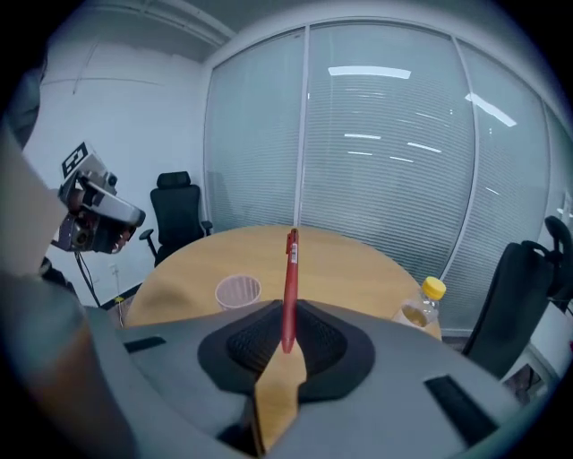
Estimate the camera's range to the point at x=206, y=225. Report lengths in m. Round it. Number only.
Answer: 1.11
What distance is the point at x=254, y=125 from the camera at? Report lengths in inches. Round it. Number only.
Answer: 33
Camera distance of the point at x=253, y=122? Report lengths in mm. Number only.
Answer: 842
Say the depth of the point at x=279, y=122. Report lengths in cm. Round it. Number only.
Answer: 77
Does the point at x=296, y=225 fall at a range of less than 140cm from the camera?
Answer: Yes.
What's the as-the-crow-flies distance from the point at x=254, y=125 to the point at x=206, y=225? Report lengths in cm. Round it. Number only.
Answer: 92
